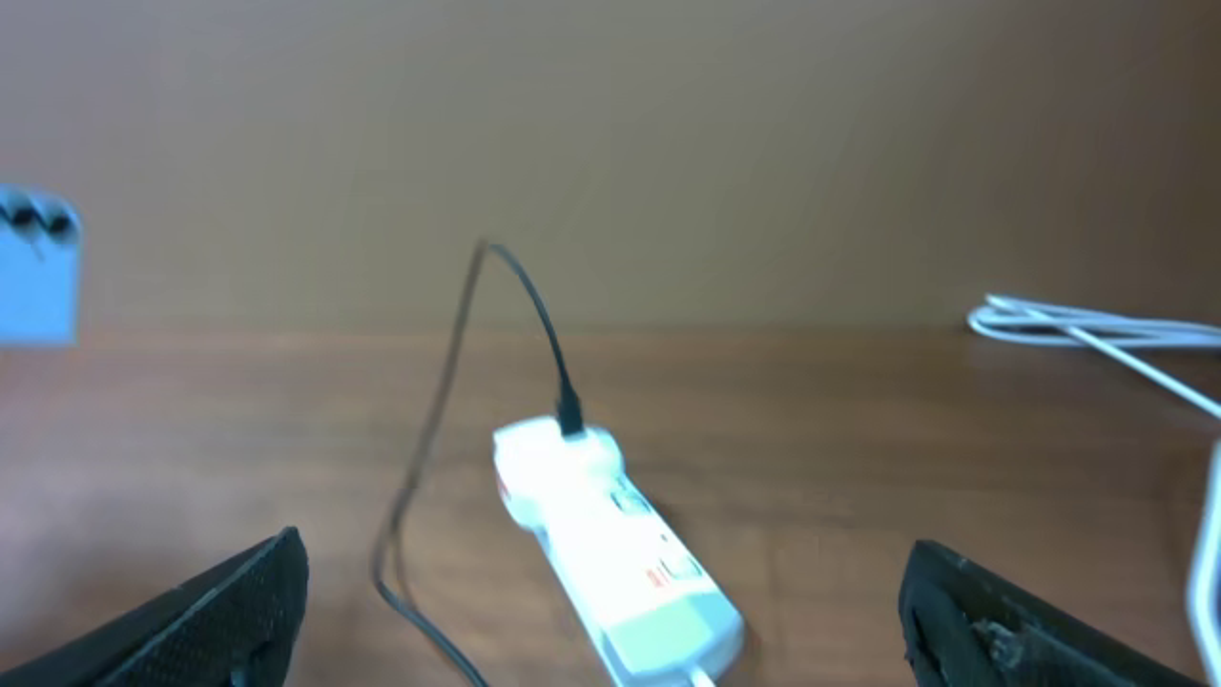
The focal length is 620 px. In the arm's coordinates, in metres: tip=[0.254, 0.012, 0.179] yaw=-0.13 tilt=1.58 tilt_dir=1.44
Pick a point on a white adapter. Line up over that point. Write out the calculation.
White adapter: pixel (659, 613)
Where the gripper would land: below the picture
Offset right in the picture ≈ 0.017 m
Offset up in the picture ≈ 0.138 m
Picture right, in the arm's axes = (cos(yaw), sin(yaw)) = (cos(-0.13), sin(-0.13)) = (0.992, -0.130)
Picture up, in the arm's axes = (-sin(yaw), cos(yaw)) = (0.130, 0.992)
Move = offset right * picture right + offset up * picture up = 0.017 * (0.992, -0.130) + 0.138 * (0.130, 0.992) = (0.035, 0.135) m
Goal = tip + move = (0.254, 0.012) + (0.035, 0.135) = (0.289, 0.147) m
Distance to move = sqrt(0.035^2 + 0.135^2) = 0.139 m
Lined up before the move (within 0.02 m)? 0.139 >= 0.02, so no
